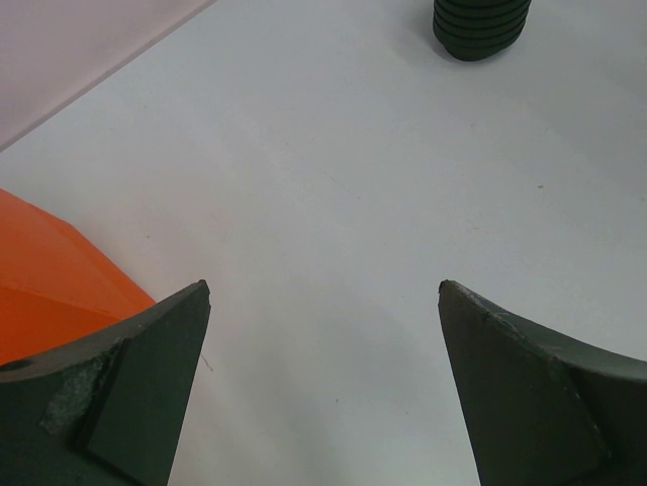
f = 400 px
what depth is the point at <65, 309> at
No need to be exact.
22cm
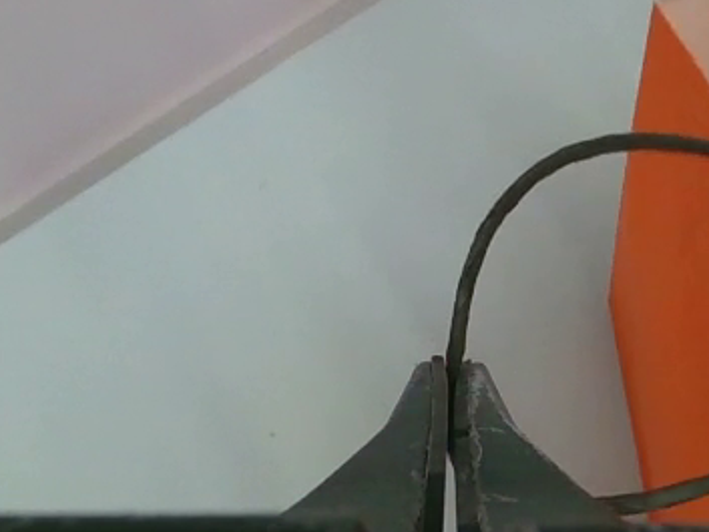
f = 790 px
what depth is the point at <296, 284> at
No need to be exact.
52cm
